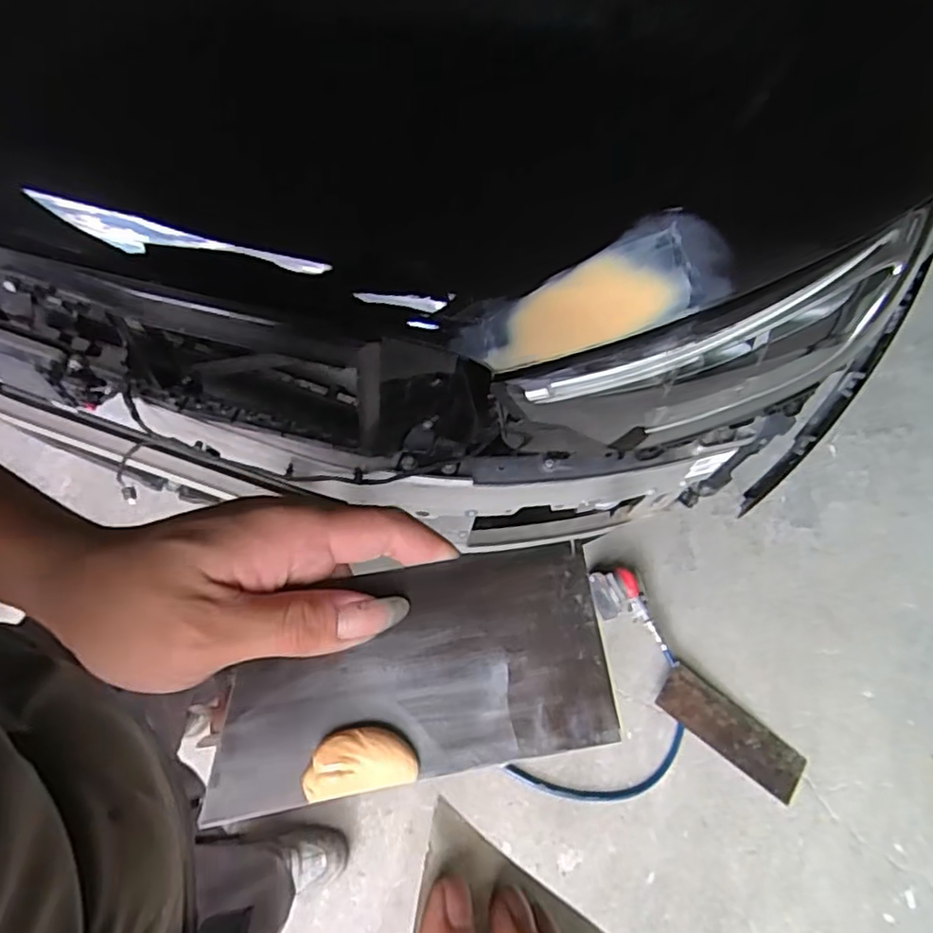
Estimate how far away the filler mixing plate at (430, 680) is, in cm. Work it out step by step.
Edge pixels: (210, 769), (613, 684)
True size ≈ 14.9 cm
Size in pixels = √((613 − 210)² + (769 − 684)²) = 412 px
Focal length ≈ 660 px
Depth = focal length × true size ÷ size in pixels = 660 × 14.9 ÷ 412 = 23.9 cm
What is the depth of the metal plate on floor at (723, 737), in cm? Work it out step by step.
Edge pixels: (665, 680), (797, 786)
True size ≈ 33.9 cm
Size in pixels = √((797 − 665)² + (786 − 680)²) = 169 px
Depth = focal length × true size ÷ size in pixels = 660 × 33.9 ÷ 169 = 132.4 cm
